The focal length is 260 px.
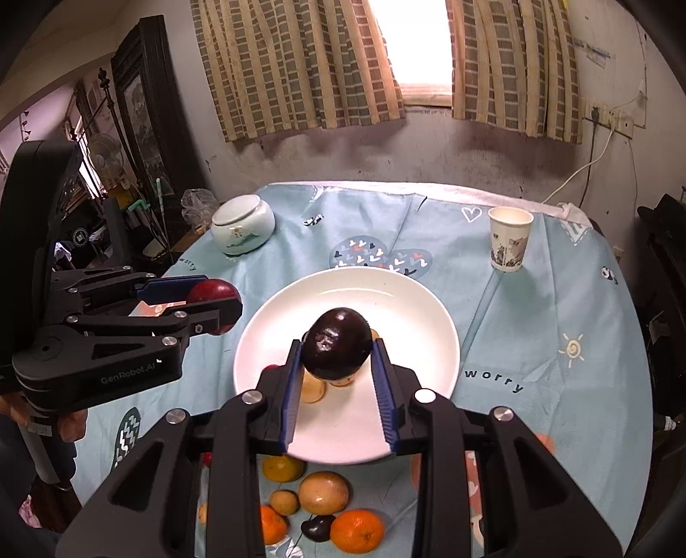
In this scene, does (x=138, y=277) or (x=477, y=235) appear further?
(x=477, y=235)

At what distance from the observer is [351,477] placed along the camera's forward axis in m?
0.201

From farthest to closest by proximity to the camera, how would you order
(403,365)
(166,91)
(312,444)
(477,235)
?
(166,91), (477,235), (403,365), (312,444)

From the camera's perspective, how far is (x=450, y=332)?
266 millimetres

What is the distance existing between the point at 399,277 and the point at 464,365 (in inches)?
5.48

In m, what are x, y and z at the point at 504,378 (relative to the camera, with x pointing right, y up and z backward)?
(0.182, -0.108, -0.235)

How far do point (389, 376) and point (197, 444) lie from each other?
0.230 feet

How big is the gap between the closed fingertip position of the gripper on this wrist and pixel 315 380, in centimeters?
14.0

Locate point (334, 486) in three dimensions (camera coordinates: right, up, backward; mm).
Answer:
(-5, -180, -179)

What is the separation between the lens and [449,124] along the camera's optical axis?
0.788m

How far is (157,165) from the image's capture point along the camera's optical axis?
125.6cm

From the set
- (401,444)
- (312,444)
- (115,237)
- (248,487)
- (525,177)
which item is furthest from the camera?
(115,237)

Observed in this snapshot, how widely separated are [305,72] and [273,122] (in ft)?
1.026

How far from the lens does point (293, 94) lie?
81.8cm

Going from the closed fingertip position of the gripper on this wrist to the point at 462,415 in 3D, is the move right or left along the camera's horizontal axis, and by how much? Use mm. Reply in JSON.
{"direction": "right", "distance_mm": 39}

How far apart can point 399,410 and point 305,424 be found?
0.693ft

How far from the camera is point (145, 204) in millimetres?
1368

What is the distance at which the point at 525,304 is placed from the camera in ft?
0.961

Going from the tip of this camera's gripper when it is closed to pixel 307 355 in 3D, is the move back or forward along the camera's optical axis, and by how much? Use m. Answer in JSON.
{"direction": "back", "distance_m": 0.020}

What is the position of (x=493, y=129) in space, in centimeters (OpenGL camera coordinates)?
(55.7, 54.3, -72.0)

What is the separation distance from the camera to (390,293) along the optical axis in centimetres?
34.1

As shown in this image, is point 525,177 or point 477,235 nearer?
point 477,235

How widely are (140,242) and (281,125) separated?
2171 mm

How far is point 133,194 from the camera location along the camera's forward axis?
161.5cm

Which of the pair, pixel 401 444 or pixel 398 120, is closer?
pixel 401 444

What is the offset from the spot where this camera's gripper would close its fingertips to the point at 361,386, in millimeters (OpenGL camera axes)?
(22, -79, -140)
